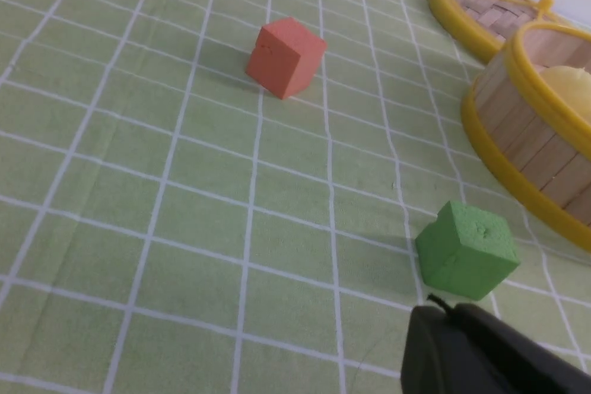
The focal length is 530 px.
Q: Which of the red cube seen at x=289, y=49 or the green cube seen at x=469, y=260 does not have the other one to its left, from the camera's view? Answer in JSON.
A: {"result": "the red cube"}
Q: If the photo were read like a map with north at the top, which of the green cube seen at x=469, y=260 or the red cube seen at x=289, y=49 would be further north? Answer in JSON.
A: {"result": "the red cube"}
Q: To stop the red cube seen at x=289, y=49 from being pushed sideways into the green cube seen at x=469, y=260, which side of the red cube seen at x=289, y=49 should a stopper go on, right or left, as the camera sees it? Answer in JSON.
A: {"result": "right"}
